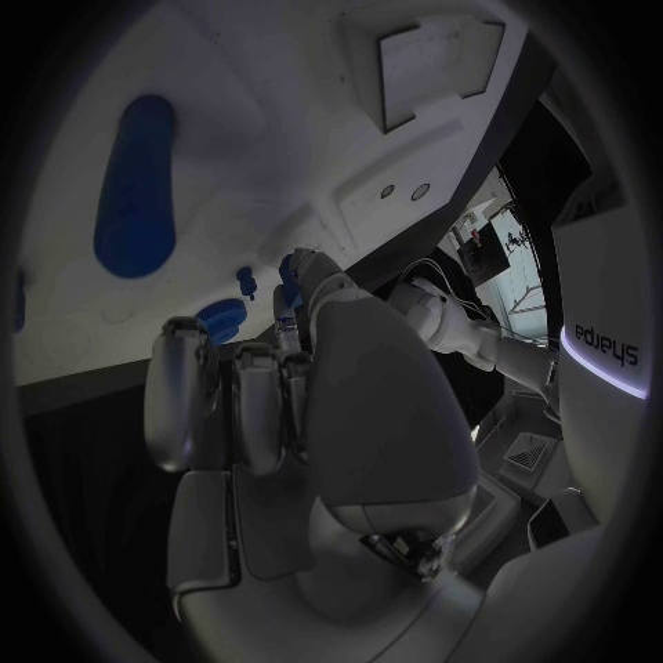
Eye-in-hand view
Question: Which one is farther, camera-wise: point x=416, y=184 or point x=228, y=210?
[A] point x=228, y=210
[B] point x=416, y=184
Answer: B

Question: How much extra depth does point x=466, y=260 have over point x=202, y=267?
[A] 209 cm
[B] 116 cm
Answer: B

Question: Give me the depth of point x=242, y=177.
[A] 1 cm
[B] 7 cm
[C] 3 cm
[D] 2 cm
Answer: B

